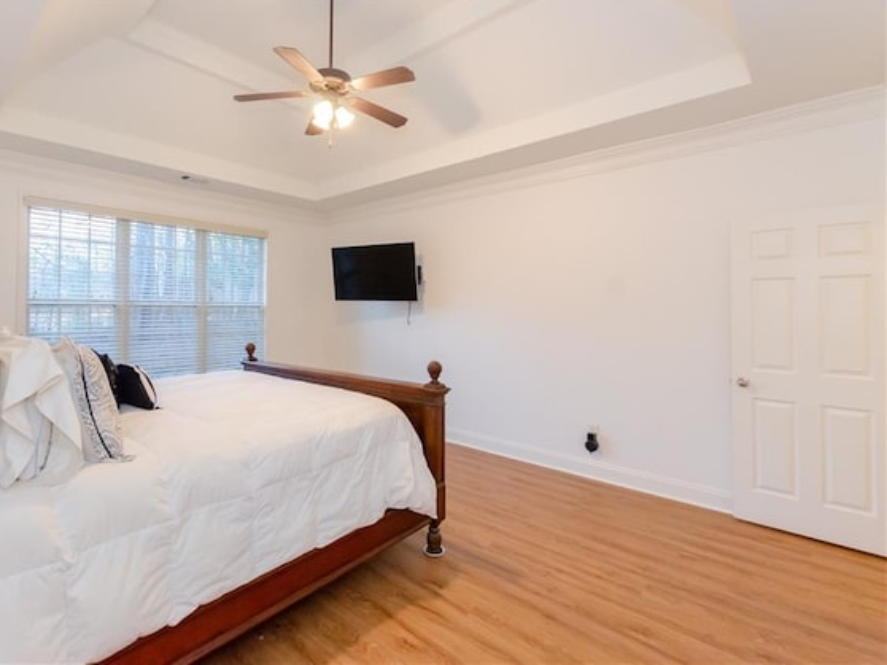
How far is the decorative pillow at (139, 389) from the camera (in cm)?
242.4
